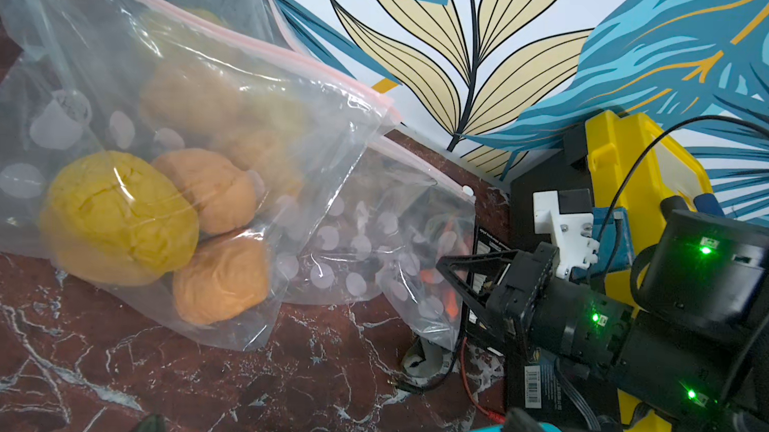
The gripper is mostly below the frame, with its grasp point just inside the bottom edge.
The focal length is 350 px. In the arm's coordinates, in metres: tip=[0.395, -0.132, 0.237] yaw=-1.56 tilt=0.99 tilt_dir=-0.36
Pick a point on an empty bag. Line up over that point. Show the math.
Empty bag: pixel (376, 232)
Spot straight below the gripper: (198, 405)
Error right in the image ≈ 0.170 m
Error up in the image ≈ 0.169 m
Image right, in the arm's axes = (cos(yaw), sin(yaw)) = (cos(-1.56), sin(-1.56)) = (0.011, -1.000)
Image up, in the arm's axes = (-sin(yaw), cos(yaw)) = (1.000, 0.011)
Move = error right × image right + error up × image up = 0.170 × (0.011, -1.000) + 0.169 × (1.000, 0.011) = (0.171, -0.168) m
New position = tip + move = (0.395, -0.132) + (0.171, -0.168) = (0.566, -0.300) m
Distance to move = √(0.171² + (-0.168)²) = 0.240 m
Lined up before the move (within 0.02 m)? 0.240 ≥ 0.02, so no
